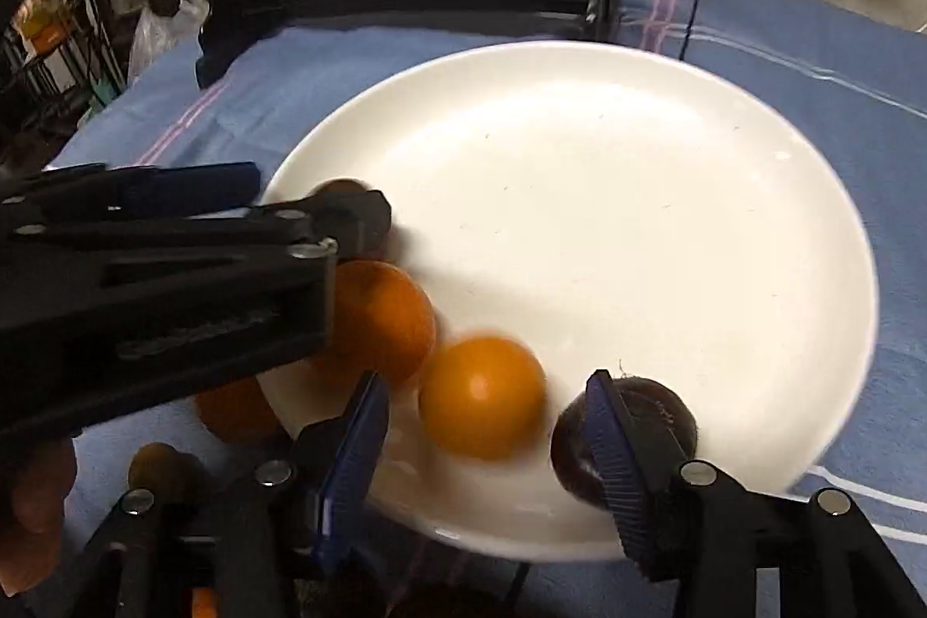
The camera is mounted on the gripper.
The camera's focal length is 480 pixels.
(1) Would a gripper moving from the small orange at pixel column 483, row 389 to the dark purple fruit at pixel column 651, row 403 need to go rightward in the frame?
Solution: Yes
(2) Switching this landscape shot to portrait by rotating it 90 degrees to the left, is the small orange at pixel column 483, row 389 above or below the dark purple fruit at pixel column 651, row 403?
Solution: Below
